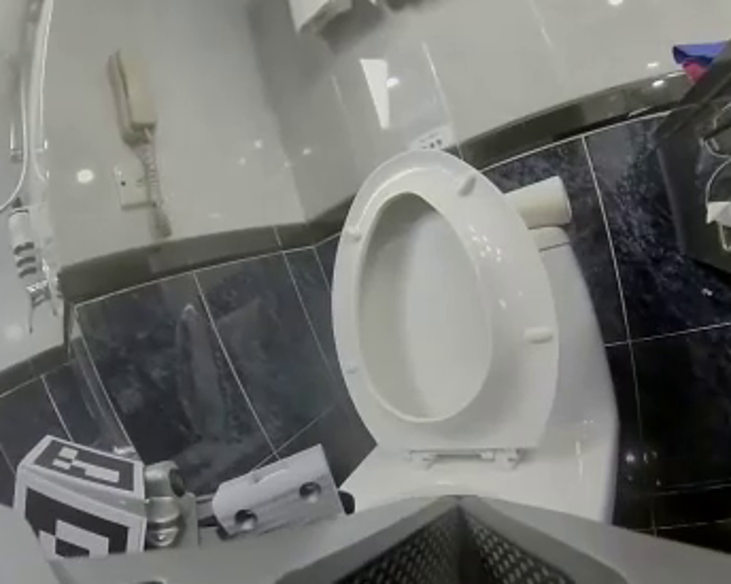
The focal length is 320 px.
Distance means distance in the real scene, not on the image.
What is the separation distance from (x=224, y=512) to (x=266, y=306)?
613 millimetres

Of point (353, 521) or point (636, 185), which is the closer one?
point (353, 521)

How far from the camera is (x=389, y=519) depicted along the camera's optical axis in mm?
83

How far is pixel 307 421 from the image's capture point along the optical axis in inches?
28.99

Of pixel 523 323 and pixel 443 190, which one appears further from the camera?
pixel 443 190

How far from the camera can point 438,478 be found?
1.347 feet

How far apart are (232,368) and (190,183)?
391 millimetres

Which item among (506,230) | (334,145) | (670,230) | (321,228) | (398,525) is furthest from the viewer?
(321,228)

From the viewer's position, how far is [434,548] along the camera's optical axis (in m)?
0.078

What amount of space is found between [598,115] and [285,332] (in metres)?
0.776

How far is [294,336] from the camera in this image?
30.76 inches

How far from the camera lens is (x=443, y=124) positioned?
0.612 metres

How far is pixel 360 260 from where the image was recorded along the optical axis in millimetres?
493

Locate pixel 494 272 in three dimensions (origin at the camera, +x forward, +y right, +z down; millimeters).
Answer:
(350, 146, -24)

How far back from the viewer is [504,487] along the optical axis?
0.330 meters

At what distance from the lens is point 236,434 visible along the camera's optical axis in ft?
2.004

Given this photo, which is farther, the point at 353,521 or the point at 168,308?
the point at 168,308

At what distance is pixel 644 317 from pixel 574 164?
12.39 inches

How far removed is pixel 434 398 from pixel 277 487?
33.6cm

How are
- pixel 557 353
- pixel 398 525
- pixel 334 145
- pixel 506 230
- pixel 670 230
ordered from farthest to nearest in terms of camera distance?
pixel 334 145
pixel 670 230
pixel 506 230
pixel 557 353
pixel 398 525

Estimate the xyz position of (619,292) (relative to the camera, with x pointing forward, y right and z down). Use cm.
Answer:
(46.5, 45.4, -1.1)

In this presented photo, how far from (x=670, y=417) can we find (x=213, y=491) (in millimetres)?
919

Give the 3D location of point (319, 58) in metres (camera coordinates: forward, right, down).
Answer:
(0.758, -0.142, -0.586)
